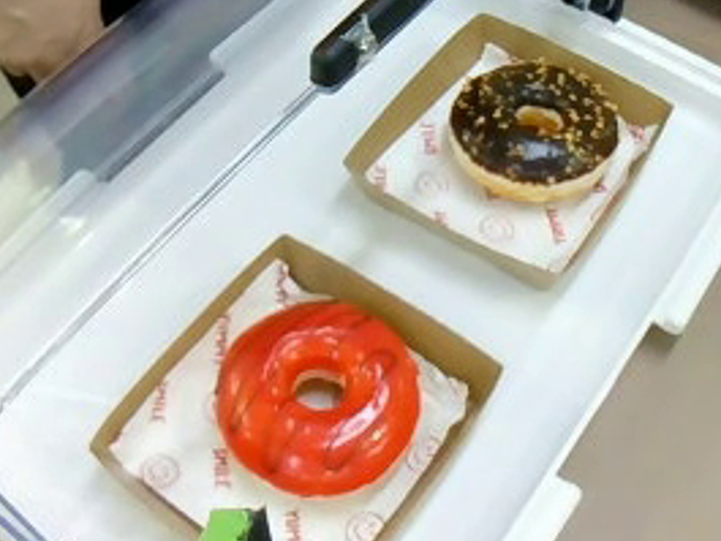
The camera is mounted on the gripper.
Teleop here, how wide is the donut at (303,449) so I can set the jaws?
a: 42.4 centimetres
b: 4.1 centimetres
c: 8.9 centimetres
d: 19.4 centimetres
c

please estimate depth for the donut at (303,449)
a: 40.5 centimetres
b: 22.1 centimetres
a

